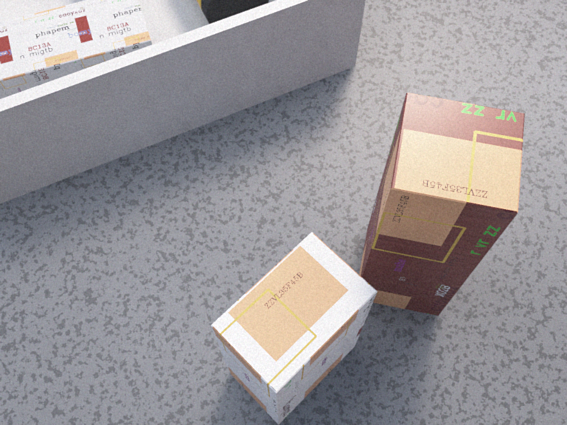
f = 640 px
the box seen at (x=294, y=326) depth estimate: 39.4 cm
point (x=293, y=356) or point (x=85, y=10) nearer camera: point (x=293, y=356)
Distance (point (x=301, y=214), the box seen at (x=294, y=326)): 20.7 cm
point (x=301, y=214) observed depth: 58.9 cm
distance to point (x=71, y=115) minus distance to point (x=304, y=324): 14.0 cm
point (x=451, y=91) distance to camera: 64.6 cm
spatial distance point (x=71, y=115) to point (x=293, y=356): 28.7 cm
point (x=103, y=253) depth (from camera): 57.3 cm
